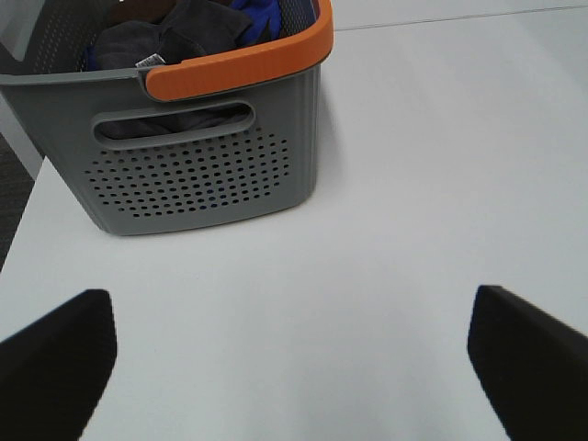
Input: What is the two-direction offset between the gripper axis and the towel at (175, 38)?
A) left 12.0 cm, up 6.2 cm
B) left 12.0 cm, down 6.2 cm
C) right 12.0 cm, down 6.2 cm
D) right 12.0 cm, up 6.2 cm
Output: A)
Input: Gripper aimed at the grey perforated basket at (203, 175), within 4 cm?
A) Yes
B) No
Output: B)
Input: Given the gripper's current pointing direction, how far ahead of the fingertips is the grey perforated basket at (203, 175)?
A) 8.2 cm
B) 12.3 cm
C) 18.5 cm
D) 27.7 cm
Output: D)
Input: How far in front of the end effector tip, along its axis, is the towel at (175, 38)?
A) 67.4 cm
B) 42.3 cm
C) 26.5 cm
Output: B)
